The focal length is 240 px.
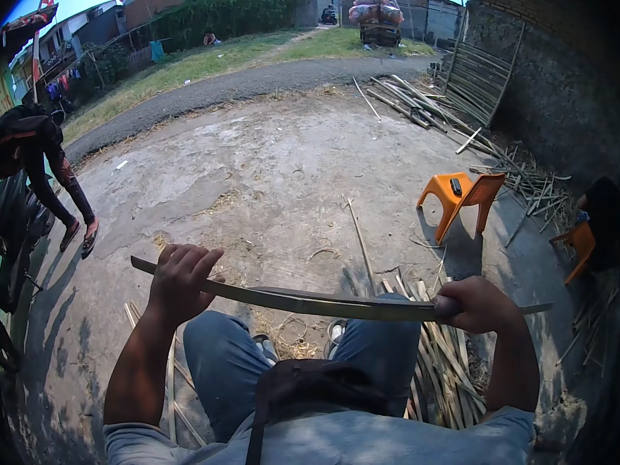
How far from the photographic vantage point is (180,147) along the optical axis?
5.036 ft

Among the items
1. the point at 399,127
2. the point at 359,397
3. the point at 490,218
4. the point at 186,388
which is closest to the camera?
the point at 359,397

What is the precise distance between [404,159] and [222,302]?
135.5 centimetres

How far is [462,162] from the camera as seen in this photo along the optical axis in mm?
1460

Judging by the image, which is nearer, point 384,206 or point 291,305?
point 291,305

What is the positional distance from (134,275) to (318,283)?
86.7 cm

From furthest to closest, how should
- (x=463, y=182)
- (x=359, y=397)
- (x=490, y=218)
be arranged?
(x=490, y=218) → (x=463, y=182) → (x=359, y=397)

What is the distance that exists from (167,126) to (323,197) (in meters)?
1.675

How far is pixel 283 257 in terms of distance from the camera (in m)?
1.012

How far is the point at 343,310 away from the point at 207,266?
20.1 cm

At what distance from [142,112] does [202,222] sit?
1.934 meters

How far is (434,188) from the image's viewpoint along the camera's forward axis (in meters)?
1.042

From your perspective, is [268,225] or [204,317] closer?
[204,317]

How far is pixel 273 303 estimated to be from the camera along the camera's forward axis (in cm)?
32.4

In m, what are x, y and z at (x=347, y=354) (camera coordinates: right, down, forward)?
(0.081, 0.260, 0.459)

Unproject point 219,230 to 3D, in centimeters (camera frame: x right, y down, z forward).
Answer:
(-42.6, -1.0, 106.6)

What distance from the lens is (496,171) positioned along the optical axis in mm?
1485

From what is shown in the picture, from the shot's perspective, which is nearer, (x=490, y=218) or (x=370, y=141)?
(x=490, y=218)

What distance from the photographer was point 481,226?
1.063m

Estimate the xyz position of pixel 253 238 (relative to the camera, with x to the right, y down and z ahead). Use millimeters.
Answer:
(-258, 26, 1060)

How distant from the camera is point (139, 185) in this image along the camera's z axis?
1262 mm

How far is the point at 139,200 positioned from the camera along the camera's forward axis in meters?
1.169

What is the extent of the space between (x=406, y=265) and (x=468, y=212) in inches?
22.17
